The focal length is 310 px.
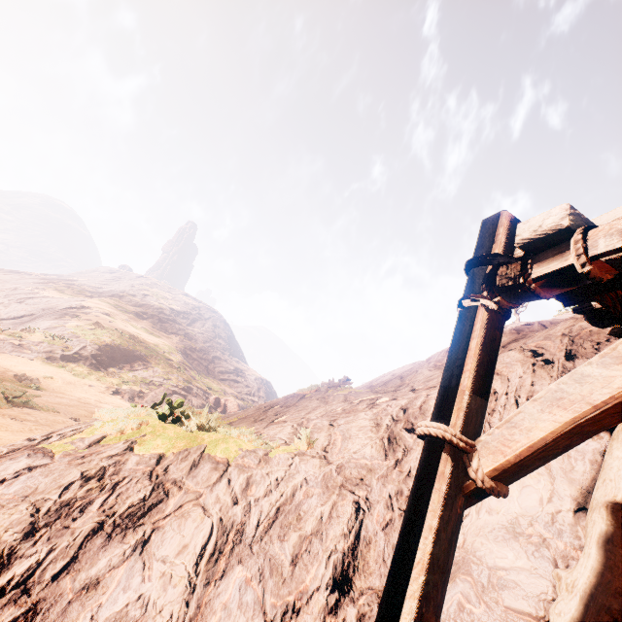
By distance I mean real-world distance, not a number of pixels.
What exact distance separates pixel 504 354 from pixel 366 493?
3946 millimetres

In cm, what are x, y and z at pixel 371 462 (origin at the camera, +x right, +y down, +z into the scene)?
(94, 234, 482)

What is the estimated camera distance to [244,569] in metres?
3.26

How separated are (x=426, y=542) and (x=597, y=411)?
42.1 inches

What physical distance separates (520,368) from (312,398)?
6.11 meters

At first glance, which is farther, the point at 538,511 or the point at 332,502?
the point at 332,502

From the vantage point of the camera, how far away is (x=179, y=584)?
117 inches

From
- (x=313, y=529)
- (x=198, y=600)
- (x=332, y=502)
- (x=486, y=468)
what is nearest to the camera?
(x=486, y=468)

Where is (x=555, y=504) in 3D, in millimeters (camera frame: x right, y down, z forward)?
(2166, 1718, 2756)

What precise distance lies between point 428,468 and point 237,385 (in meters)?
61.3

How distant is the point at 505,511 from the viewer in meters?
2.93

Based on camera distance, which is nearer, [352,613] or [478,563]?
[478,563]

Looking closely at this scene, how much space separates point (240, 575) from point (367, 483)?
1998 mm

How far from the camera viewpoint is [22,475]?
3443 mm

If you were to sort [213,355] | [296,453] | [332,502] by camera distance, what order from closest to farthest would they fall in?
[332,502]
[296,453]
[213,355]

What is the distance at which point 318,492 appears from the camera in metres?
4.22

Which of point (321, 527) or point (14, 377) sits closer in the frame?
point (321, 527)

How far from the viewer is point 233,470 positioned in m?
4.12

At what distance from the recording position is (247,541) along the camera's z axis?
3.47 metres

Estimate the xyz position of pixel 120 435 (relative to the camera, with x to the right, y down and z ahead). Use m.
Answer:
(-2.72, 1.78, 4.43)

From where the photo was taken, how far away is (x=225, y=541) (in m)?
3.40

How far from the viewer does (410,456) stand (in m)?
4.91

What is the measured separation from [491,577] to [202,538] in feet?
9.13
